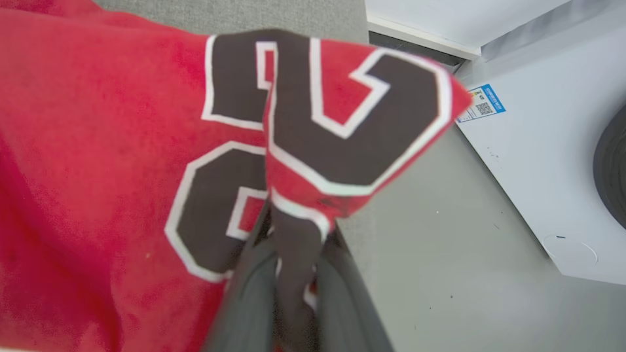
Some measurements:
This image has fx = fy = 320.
[request] How far back from the lens is the spot at pixel (285, 16)?
[reply] 207 millimetres
[request] Find how much deeper the spot at pixel (272, 23) is than the spot at pixel (176, 108) in this image.
[reply] 75 millimetres
[request] What's the distance to the spot at pixel (273, 10) from the camera position?
[reply] 202 millimetres
[request] what's the real distance the spot at pixel (272, 23) to the spot at pixel (273, 10)
[reply] 10 millimetres
